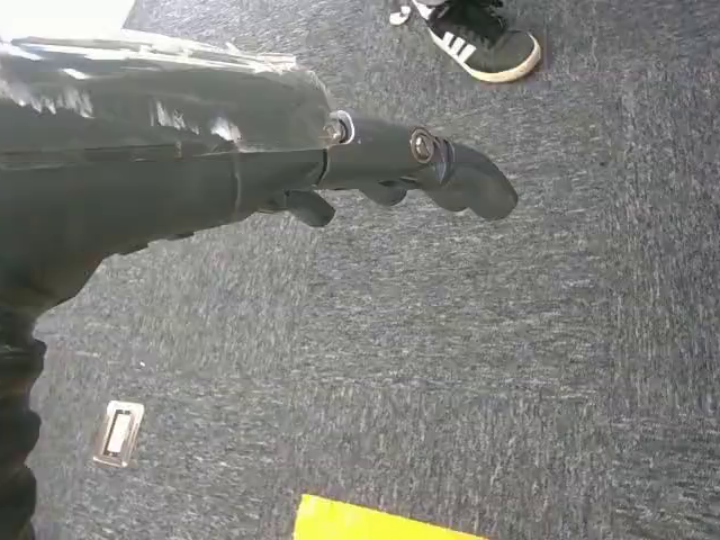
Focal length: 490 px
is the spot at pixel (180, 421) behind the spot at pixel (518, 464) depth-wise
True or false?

True.

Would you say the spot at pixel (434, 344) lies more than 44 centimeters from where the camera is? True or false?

True.

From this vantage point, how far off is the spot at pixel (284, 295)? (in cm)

87.7

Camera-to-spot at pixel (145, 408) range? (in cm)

95.9

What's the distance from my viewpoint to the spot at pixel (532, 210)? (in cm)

68.3

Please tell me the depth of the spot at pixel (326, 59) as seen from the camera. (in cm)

110.5

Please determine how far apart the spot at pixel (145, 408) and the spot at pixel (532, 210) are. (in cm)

79.7

